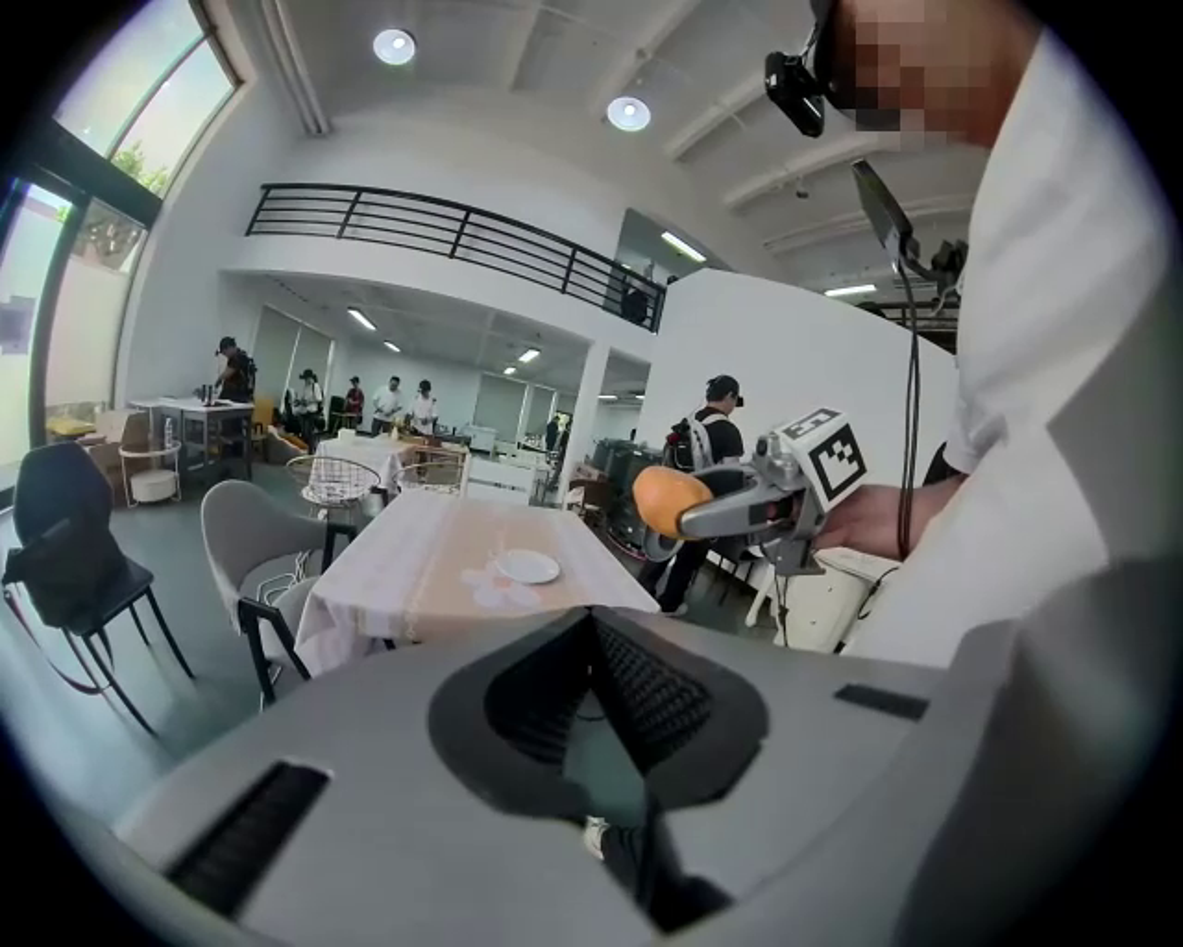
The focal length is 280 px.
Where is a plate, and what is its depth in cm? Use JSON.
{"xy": [527, 566], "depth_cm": 65.5}
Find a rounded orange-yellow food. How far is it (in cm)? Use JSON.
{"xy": [662, 491], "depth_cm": 25.1}
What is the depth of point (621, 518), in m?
2.90
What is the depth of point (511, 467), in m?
1.42
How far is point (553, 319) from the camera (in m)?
3.31
